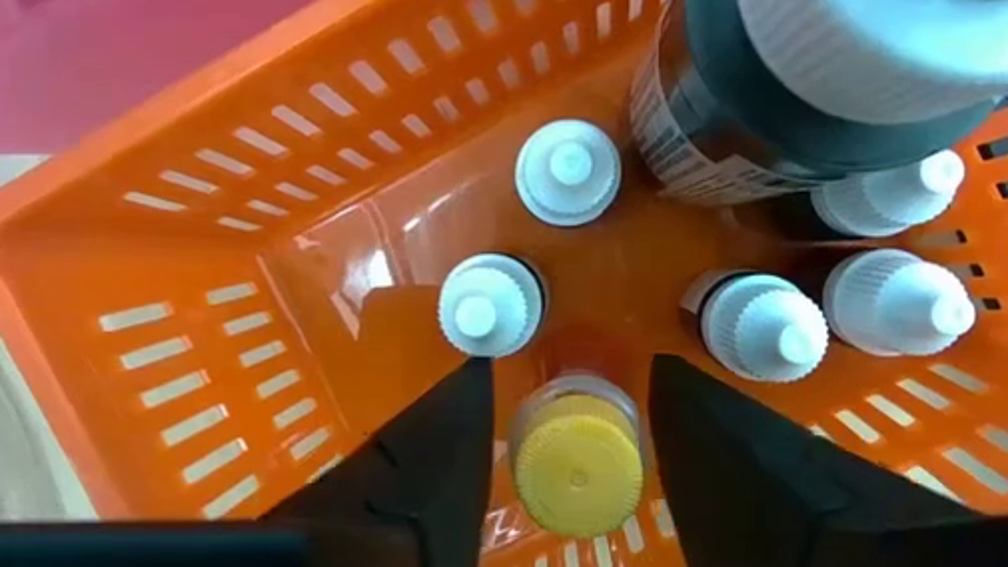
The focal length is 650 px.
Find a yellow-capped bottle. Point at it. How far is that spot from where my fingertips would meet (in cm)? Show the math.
Where the fingertips would meet: pixel (587, 391), depth: about 10.9 cm
Yellow-capped bottle: pixel (575, 474), depth: about 7.9 cm
Ahead = object depth - fingertip depth = 7.9 - 10.9 = -3.0 cm
Right of the fingertips: about -0.4 cm
Down from the fingertips: about 0.5 cm
Straight-line distance = sqrt(ahead^2 + right^2 + down^2) = sqrt((-3.0)^2 + (-0.4)^2 + 0.5^2) = 3.1 cm
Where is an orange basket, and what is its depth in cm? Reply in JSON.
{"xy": [188, 224], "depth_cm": 12.1}
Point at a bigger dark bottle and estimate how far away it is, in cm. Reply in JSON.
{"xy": [827, 44], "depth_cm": 5.1}
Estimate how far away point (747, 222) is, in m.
0.138
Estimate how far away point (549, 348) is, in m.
0.144
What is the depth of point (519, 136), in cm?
14.2
